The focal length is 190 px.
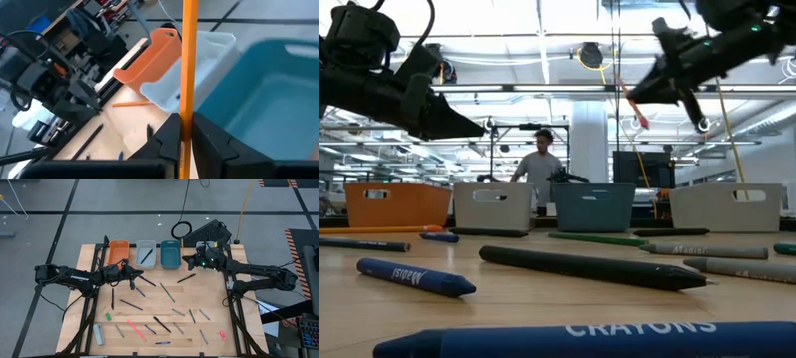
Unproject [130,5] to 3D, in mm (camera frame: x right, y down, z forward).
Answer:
(-362, -1074, 2451)

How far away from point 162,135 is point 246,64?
288mm

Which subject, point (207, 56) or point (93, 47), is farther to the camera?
point (93, 47)

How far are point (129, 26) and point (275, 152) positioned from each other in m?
3.769

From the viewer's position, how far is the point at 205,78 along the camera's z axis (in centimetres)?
33.6

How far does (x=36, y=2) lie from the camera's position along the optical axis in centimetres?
333.3

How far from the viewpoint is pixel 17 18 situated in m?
3.345

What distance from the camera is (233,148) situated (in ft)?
0.211

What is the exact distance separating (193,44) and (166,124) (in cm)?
4.1

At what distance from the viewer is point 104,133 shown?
54.5cm

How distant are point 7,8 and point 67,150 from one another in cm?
386.3

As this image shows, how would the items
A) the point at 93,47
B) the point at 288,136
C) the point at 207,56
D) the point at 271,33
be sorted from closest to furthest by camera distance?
1. the point at 288,136
2. the point at 207,56
3. the point at 271,33
4. the point at 93,47

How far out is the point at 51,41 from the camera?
341.5 centimetres

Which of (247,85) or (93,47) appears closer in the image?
(247,85)

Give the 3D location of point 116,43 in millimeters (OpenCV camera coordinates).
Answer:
(-578, -626, 2625)

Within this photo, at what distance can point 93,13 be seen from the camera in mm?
3128

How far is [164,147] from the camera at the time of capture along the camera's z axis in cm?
6.6

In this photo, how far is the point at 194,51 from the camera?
0.096 meters

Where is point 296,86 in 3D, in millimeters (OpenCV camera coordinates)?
(223, -5, 302)

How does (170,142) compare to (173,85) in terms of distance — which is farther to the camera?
(173,85)

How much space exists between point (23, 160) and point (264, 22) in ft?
6.527

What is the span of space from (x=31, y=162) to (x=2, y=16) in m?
3.779

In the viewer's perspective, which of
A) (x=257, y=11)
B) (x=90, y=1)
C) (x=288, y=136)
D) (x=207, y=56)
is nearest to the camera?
(x=288, y=136)
